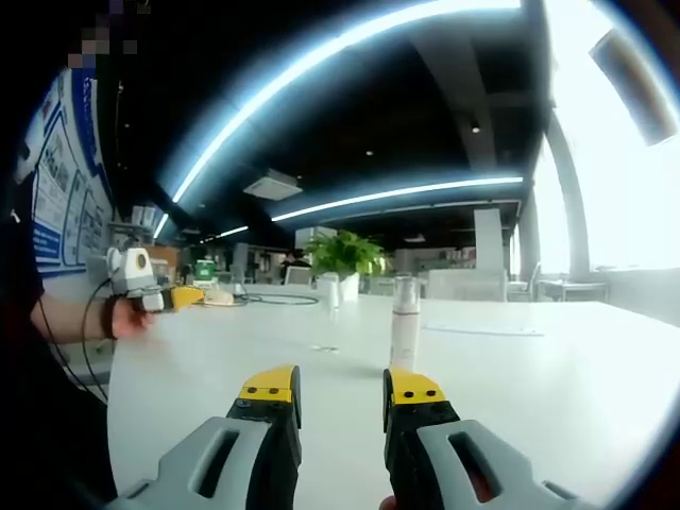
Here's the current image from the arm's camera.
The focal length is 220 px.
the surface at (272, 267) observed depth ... 509.3 centimeters
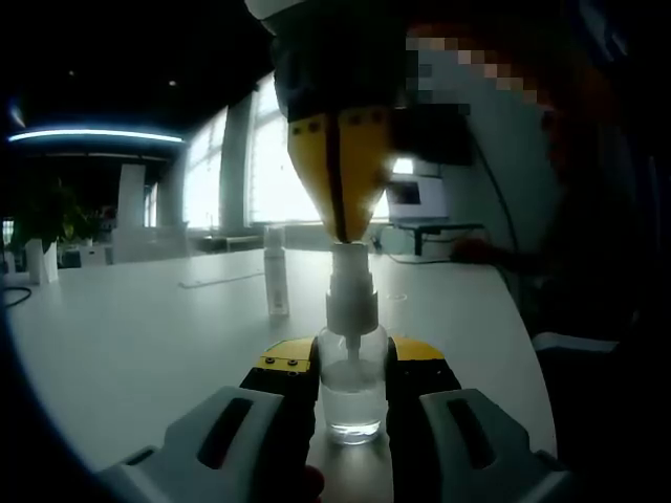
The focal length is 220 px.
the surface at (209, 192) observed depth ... 276.4 centimeters
